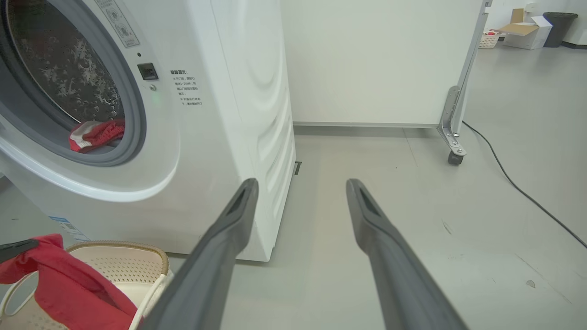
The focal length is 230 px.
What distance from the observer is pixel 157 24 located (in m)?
0.231

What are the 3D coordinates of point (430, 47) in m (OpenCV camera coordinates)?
(0.441, -0.369, 0.695)

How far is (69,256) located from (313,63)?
79.8cm

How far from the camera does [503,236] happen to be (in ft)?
1.786

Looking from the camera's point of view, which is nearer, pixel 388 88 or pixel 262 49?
pixel 262 49

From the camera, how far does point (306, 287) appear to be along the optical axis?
19.30 inches

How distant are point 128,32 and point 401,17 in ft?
2.353

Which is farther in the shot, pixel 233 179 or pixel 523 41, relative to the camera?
pixel 523 41

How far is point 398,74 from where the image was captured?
768 mm

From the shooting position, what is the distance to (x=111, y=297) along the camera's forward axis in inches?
14.40

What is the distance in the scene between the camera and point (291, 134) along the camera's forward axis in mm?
735

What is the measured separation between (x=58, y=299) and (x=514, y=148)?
131.4cm

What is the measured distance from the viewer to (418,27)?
0.668 m

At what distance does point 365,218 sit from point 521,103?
5.122 ft

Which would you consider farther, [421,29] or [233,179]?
[421,29]

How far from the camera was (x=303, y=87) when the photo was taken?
0.858 m

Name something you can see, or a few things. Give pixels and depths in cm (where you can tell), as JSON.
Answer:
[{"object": "black cable", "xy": [517, 188]}, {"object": "bin", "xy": [558, 30]}, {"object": "caster", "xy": [454, 158], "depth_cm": 76.1}]

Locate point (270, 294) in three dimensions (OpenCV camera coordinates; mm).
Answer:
(-45, 284, 484)
